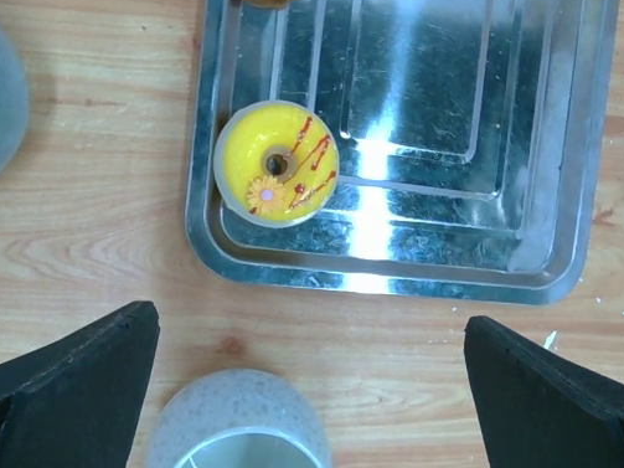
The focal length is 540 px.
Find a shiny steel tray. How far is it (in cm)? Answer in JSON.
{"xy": [443, 50], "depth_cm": 33.2}
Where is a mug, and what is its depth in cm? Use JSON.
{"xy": [238, 454], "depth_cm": 31.7}
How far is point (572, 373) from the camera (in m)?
0.099
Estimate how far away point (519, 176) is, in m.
0.349
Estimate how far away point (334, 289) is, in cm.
31.9
